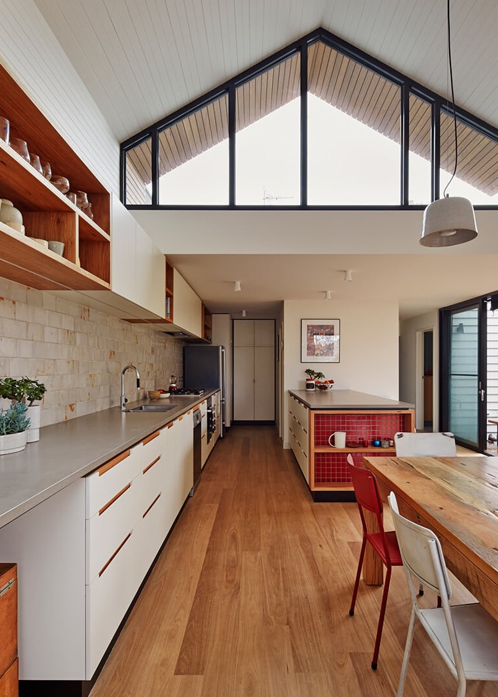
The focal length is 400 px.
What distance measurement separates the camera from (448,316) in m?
6.87

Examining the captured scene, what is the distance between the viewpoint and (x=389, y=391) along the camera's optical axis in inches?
246

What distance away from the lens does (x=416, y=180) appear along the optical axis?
3912mm

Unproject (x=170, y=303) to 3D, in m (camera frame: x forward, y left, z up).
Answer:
(3.95, 0.77, 0.44)

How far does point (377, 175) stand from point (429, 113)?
0.89 metres

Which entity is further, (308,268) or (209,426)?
(209,426)

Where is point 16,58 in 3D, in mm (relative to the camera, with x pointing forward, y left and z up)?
(2146, 1218, 1520)

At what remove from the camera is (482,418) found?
5.72 m

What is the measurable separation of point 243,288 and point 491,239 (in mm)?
2850

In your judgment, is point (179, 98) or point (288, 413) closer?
point (179, 98)

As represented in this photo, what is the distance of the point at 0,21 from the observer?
2022 mm

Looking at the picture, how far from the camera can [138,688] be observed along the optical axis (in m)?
1.54

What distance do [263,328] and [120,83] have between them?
18.1ft

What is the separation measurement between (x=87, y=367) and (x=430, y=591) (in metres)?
2.67

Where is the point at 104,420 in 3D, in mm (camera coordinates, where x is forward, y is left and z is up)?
(2659, 966, -484)

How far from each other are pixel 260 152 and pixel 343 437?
9.67ft

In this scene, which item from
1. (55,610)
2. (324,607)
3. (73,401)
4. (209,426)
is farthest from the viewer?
(209,426)

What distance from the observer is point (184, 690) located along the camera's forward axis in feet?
5.00

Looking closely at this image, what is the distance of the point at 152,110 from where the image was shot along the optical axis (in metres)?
3.79

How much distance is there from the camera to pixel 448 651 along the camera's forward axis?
1.14 metres

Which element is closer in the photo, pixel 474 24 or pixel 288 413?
pixel 474 24

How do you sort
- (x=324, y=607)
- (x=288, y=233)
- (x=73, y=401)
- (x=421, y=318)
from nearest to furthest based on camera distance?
1. (x=324, y=607)
2. (x=73, y=401)
3. (x=288, y=233)
4. (x=421, y=318)

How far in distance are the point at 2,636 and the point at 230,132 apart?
420 centimetres
